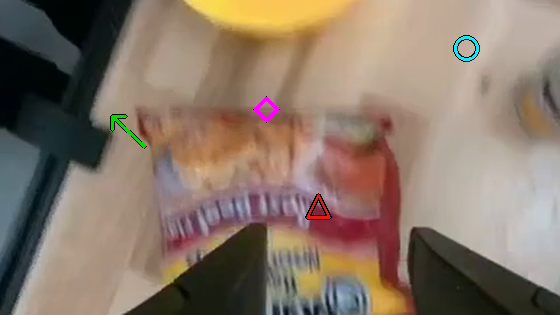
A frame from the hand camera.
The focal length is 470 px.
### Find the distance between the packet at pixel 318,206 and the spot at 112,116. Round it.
Just about 14 cm.

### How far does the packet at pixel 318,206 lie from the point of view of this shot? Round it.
It's 20 cm away.

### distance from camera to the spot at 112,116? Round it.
27 cm from the camera.

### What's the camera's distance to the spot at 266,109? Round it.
The depth is 26 cm.

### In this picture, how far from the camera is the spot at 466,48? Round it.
Looks like 24 cm.

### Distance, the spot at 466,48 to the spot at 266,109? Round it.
About 11 cm.

